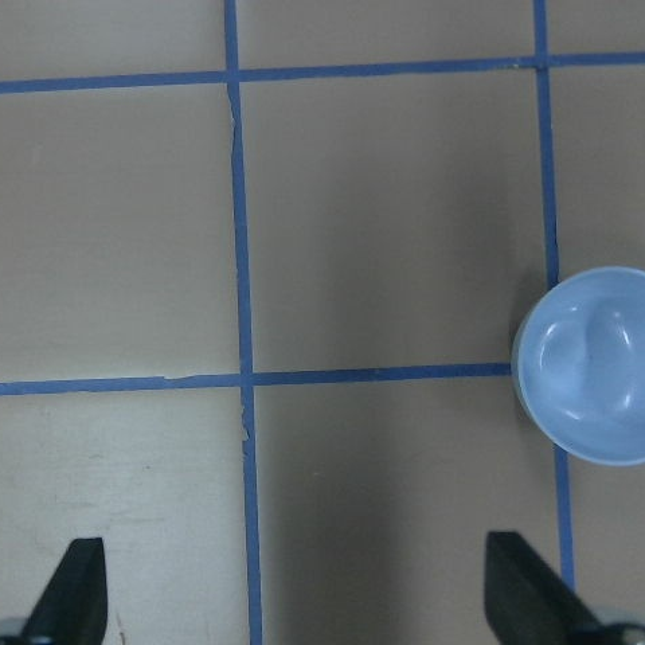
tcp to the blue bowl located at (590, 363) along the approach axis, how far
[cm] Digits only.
32.4

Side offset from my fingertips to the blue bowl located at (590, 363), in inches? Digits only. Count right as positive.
10.0

